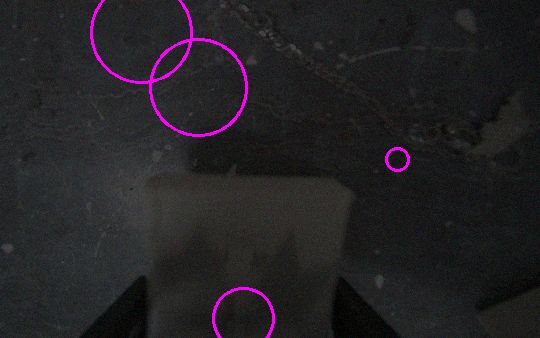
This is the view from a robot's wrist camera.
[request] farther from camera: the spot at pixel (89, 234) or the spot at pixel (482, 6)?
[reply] I think the spot at pixel (89, 234).
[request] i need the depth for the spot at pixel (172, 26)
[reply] 3.5 inches.
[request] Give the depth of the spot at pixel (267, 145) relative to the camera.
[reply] 4.1 inches from the camera.
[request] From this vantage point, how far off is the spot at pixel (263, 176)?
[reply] Estimated at 4.2 inches.
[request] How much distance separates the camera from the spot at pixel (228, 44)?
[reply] About 3.6 inches from the camera.
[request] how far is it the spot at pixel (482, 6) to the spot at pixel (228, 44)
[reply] 3.6 inches
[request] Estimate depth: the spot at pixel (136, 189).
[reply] Depth: 4.4 inches.
